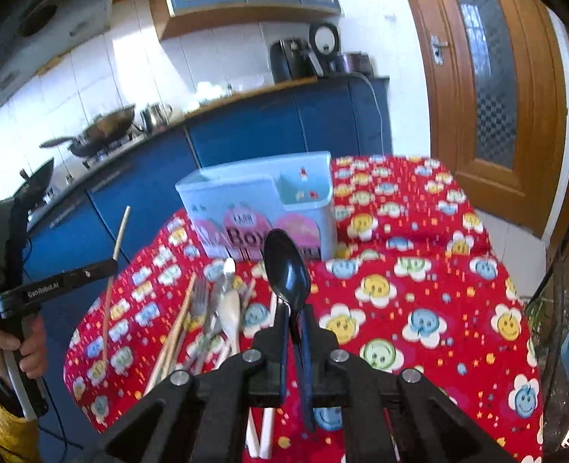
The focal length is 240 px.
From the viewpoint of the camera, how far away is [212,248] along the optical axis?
0.314 m

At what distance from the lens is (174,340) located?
21.2 cm

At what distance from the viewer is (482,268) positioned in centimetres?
18.1

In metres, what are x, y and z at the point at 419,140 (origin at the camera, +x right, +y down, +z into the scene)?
(0.844, -0.599, 1.240)

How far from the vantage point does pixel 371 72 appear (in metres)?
1.149

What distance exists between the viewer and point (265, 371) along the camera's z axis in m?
0.072

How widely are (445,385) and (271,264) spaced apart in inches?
6.08

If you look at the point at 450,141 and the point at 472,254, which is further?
the point at 450,141

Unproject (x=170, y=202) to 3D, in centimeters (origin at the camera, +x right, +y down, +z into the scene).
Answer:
(-38.5, -10.2, 72.8)

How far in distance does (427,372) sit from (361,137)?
129.8cm

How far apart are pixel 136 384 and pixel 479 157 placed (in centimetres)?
158.6

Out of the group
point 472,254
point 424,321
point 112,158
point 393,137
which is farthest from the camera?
point 393,137

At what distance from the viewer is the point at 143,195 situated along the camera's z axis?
660mm

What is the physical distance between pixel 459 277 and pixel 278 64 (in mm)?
1315

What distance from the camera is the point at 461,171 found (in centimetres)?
107.3

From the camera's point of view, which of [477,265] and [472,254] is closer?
[477,265]

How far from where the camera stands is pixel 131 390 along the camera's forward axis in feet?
0.550

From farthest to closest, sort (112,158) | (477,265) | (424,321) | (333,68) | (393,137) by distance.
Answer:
(393,137)
(333,68)
(112,158)
(477,265)
(424,321)

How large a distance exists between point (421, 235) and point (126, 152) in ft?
2.536

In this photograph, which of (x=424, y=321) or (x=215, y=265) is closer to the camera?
(x=424, y=321)

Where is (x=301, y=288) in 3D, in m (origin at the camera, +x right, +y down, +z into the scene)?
(0.009, 0.029, 0.119)

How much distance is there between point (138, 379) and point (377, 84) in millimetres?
1598

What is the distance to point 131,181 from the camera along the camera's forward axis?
0.618 m
